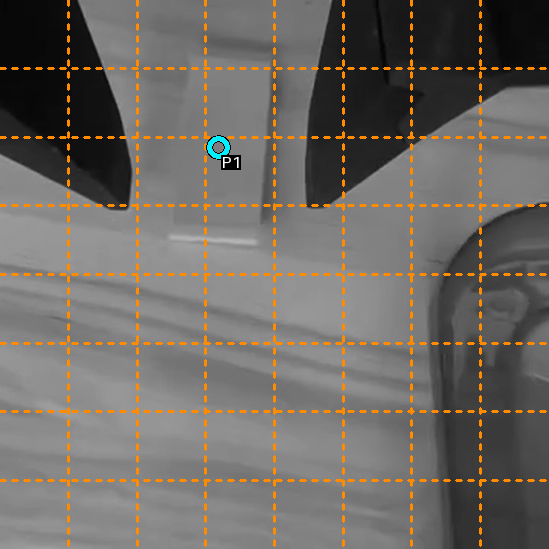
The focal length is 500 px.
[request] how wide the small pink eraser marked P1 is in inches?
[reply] roughly 0.8 inches
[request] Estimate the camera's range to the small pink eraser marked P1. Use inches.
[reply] roughly 4.5 inches
